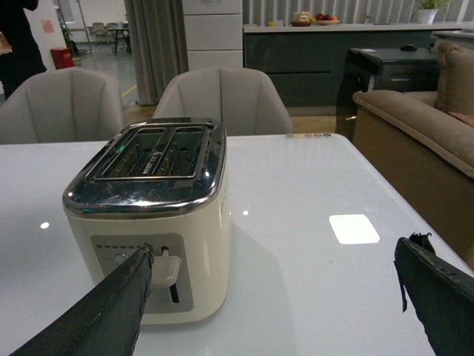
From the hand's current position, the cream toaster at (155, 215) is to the left.
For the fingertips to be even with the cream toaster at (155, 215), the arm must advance five inches.
